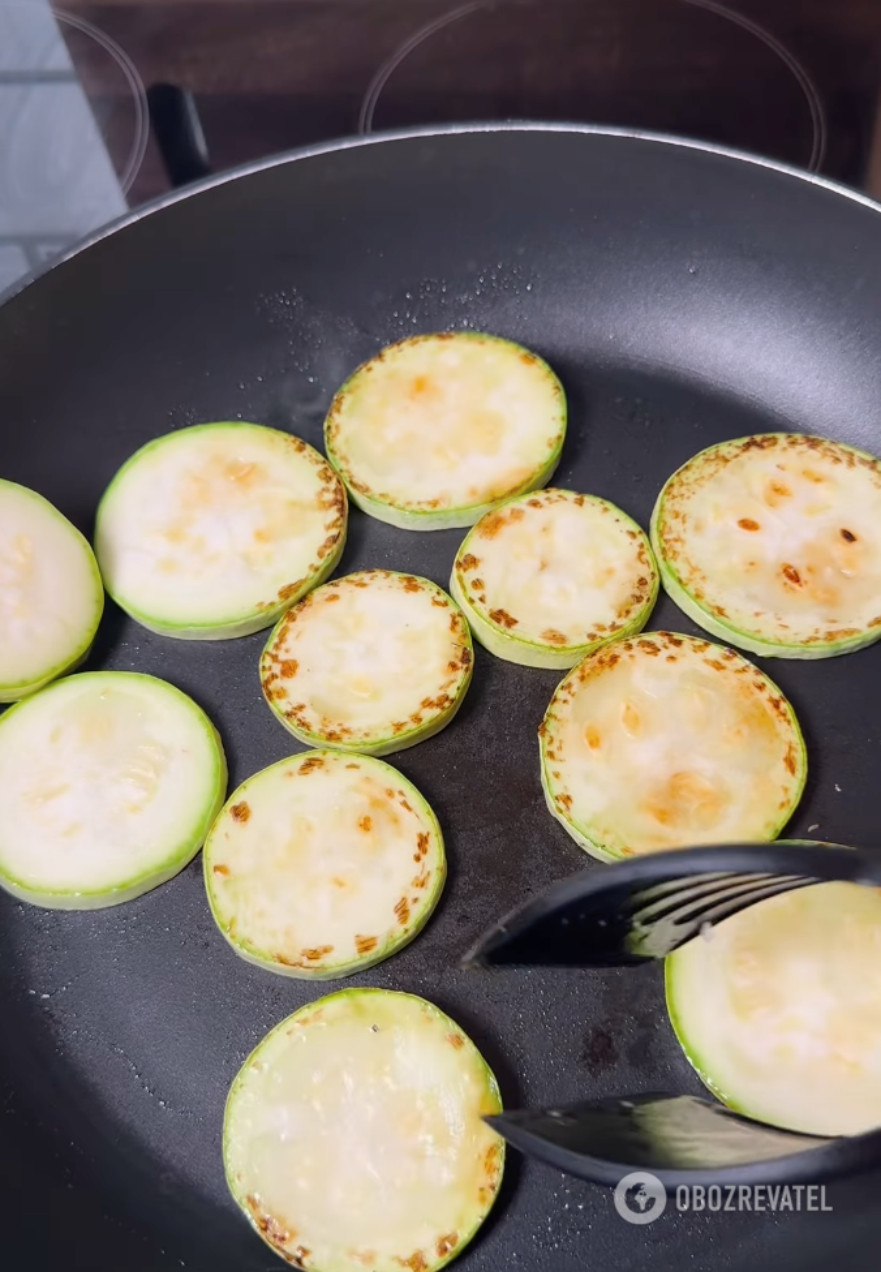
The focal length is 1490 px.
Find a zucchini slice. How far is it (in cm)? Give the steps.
Position in the image: (670, 750)
Opposite edges: (542, 747), (803, 750)
Size in the image = √((803 - 542)² + (750 - 747)²) = 261 px
True size ≈ 5.8 cm
Depth = focal length × true size / size in the image = 1490 × 5.8 / 261 = 33.1 cm
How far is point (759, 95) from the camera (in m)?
0.43
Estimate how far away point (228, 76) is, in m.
0.44
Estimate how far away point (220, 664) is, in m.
0.36
